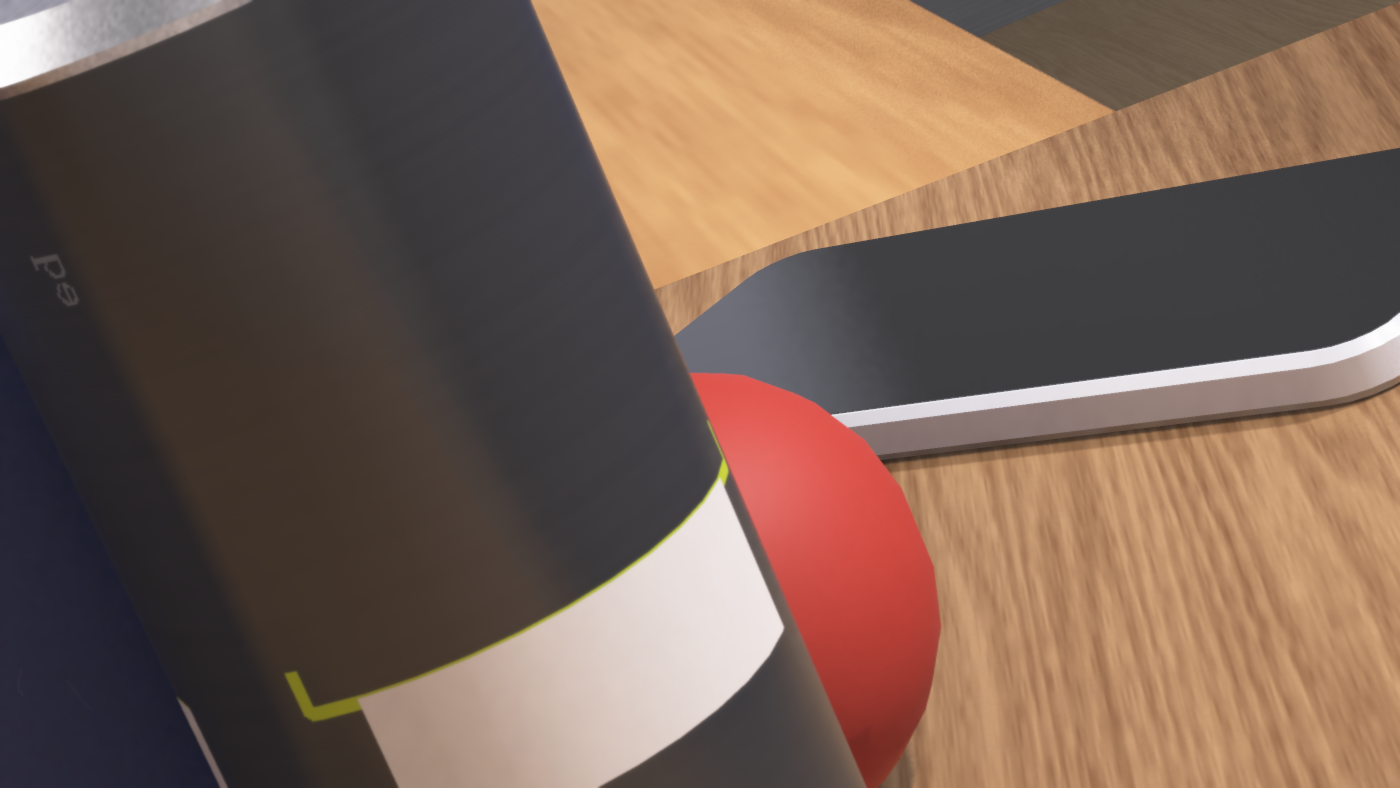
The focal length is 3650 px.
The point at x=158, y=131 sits 287 mm from the camera.
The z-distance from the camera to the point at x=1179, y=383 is 497 mm.
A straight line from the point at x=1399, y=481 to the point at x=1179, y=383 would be 51 mm long.
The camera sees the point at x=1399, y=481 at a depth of 453 mm.
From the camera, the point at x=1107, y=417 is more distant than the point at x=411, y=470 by 211 mm.
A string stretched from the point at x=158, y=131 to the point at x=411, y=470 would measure 34 mm.
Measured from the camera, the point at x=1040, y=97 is 706 mm away.
